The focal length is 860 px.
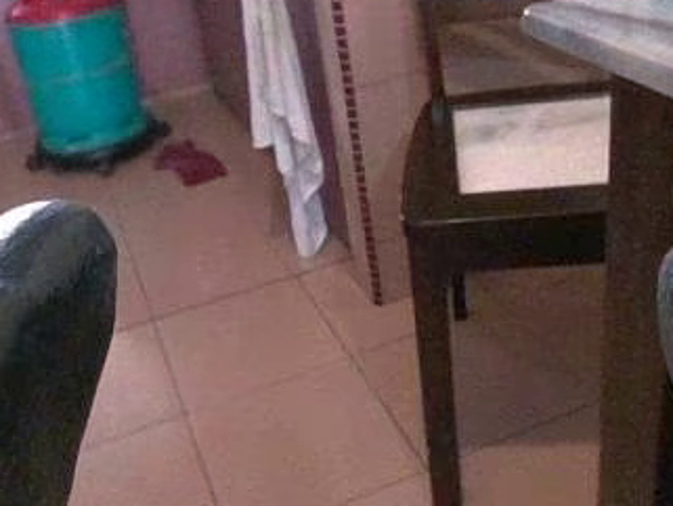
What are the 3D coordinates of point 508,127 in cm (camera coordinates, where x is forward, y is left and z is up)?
(106.2, -21.5, 15.7)

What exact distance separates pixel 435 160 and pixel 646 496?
0.495 meters

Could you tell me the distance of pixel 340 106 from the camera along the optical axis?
1301mm

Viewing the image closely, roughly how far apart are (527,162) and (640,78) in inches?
21.01

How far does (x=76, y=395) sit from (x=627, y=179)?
1.571 ft

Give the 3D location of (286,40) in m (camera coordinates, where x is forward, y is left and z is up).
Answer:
(1.382, 0.081, 0.345)

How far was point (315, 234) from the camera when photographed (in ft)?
5.299

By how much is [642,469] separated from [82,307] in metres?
0.591

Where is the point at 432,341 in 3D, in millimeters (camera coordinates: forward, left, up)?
(983, -110, -99)

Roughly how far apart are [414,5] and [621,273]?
77.5 centimetres

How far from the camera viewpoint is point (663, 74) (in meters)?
0.420

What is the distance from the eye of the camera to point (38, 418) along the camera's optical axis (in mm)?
78

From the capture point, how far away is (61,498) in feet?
0.288

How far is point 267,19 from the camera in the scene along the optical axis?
1.367 meters

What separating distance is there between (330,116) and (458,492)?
0.608m

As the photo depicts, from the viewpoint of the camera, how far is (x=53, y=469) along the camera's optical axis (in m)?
0.083

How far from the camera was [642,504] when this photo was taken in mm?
627

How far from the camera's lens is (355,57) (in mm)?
1255
